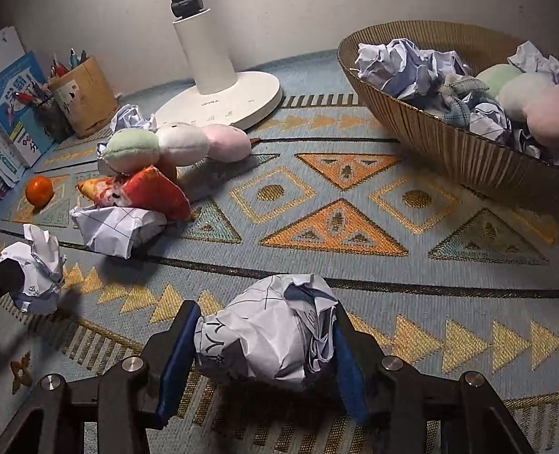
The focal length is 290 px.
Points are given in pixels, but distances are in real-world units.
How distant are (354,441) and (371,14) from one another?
15.24 inches

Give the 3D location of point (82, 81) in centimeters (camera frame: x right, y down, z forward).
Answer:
(-30.1, -23.1, 33.1)

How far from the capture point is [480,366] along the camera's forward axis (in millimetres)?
102

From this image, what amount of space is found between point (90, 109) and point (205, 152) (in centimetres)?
33.2

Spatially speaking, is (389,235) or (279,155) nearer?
(389,235)

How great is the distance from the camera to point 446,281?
0.442 feet

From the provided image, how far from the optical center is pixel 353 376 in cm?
7.8

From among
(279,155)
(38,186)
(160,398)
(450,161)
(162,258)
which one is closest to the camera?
(160,398)

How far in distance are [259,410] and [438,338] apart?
0.091 metres

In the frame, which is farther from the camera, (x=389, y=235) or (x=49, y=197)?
(x=49, y=197)

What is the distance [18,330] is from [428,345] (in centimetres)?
30.8

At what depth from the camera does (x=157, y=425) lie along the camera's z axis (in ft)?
0.192

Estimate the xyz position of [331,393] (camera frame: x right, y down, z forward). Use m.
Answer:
(0.025, 0.074, 0.113)

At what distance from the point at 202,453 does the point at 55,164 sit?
1.571 feet

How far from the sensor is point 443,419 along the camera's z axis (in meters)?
0.060

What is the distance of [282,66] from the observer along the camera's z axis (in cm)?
34.4

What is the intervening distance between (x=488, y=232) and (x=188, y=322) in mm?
173

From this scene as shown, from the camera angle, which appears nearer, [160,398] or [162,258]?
[160,398]

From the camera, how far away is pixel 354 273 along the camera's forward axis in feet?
0.496

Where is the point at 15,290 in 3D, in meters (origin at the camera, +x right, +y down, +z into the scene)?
(-0.163, 0.039, 0.121)

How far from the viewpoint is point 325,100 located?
278 millimetres

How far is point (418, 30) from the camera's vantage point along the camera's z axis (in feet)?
0.762

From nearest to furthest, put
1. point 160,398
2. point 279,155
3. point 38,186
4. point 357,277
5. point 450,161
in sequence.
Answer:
point 160,398 < point 450,161 < point 357,277 < point 279,155 < point 38,186
